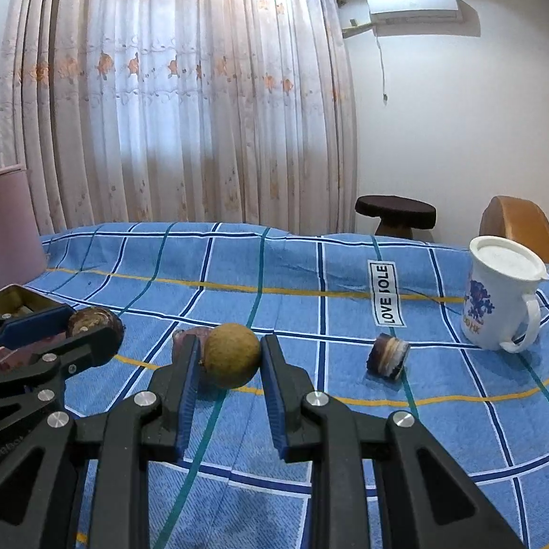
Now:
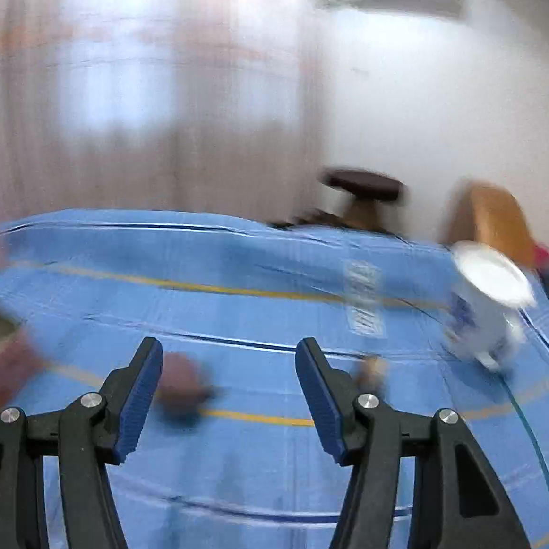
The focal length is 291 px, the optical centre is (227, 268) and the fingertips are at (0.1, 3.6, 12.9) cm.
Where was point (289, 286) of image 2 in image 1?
[315, 284]
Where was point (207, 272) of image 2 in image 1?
[237, 273]
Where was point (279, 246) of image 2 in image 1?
[305, 248]
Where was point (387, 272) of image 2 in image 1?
[408, 269]
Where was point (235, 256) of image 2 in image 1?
[264, 258]
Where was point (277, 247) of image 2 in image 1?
[303, 249]
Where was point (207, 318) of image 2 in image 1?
[237, 312]
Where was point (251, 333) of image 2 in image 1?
[280, 324]
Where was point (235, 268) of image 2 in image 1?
[263, 269]
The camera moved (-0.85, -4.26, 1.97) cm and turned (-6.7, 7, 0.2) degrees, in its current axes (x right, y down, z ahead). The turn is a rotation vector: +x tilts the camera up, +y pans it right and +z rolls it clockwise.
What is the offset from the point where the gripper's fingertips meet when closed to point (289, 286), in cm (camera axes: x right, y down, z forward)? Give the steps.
In image 1: (315, 284)
Lens distortion: small
With the camera's turn undone = (315, 284) rotated by (6.7, -7, -0.2) degrees = (277, 250)
Parallax in y = 250 − 286 = -36 px
Pixels from centre = 250 − 268 = -18 px
Depth = (focal length × move down − pixels from centre × move ahead) / parallax = (291 × (-4.26) − (-18) × 1.97) / (-36) = (-1239.66 − (-35.46)) / (-36) = -1204.2 / (-36) = 33.5 cm
Right of the camera ≈ 7.3 cm
Down from the camera ≈ 2.1 cm
From the fingertips = (right, down, depth) − fingertips = (7.3, 2.1, 33.5) − (0.1, 3.6, 12.9) = (7.2, -1.5, 20.6) cm
Between the fingers? no
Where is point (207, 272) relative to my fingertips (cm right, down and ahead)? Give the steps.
In image 1: (237, 273)
Lens distortion: small
With the camera's turn undone = (237, 273) rotated by (6.7, -7, -0.2) degrees = (201, 239)
Parallax in y = 239 − 272 = -33 px
Pixels from centre = 239 − 268 = -29 px
Depth = (focal length × move down − pixels from centre × move ahead) / parallax = (291 × (-4.26) − (-29) × 1.97) / (-33) = (-1239.66 − (-57.13)) / (-33) = -1182.53 / (-33) = 35.8 cm
Right of the camera = (x − centre x) × depth / focal length = (207 − 227) × 35.8 / 291 = -2.5 cm
Down from the camera = (y − centre y) × depth / focal length = (272 − 268) × 35.8 / 291 = 0.5 cm
From the fingertips = (right, down, depth) − fingertips = (-2.5, 0.5, 35.8) − (0.1, 3.6, 12.9) = (-2.6, -3.1, 22.9) cm
Between the fingers? no
